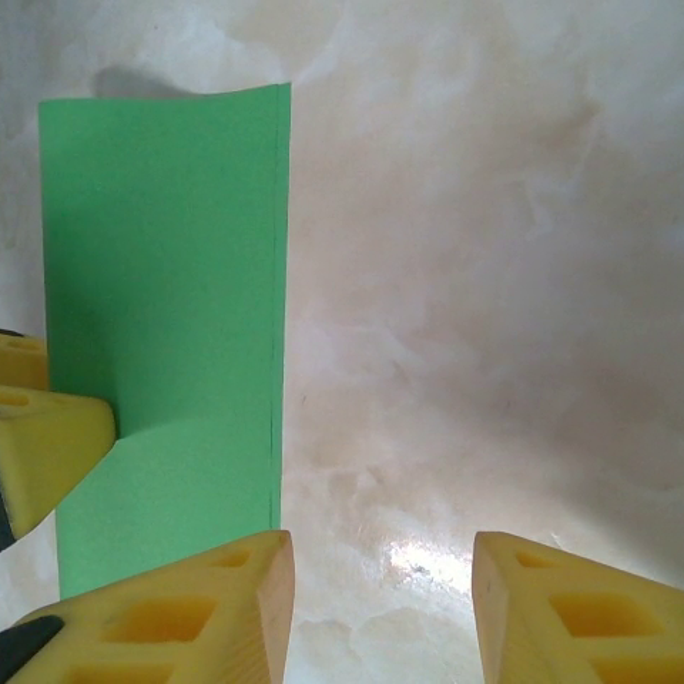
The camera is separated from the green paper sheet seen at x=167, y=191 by 16.3 cm.
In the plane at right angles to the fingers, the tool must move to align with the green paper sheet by 6.2 cm left and 4.3 cm up.
